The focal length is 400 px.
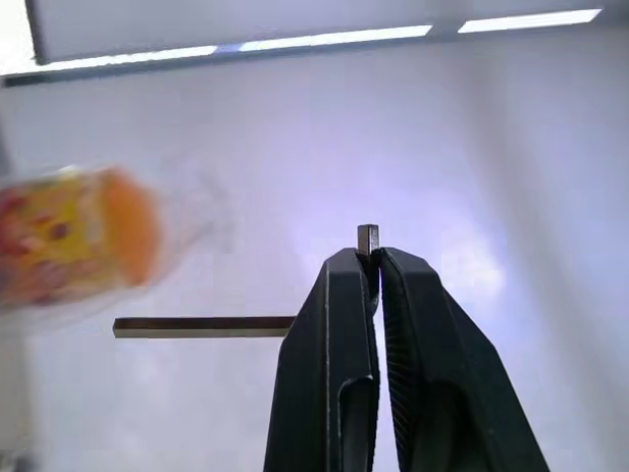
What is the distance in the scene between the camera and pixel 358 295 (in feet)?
0.25

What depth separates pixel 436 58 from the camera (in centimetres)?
86.4

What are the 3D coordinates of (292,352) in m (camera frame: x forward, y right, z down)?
(0.068, -0.004, 0.020)

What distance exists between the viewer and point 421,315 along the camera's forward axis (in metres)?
0.07

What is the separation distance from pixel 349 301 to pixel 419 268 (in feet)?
0.06

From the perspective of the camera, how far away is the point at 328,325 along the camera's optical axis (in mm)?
68

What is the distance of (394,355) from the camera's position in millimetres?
75

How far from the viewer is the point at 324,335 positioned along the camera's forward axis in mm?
67

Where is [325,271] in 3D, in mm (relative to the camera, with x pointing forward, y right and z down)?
(86, 2, 8)

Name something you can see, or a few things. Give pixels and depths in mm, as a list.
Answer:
- loose hex key [205,326]: 103 mm

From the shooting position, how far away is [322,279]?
83 mm

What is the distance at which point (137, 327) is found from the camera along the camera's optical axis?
0.10 meters

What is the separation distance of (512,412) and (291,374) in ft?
0.11
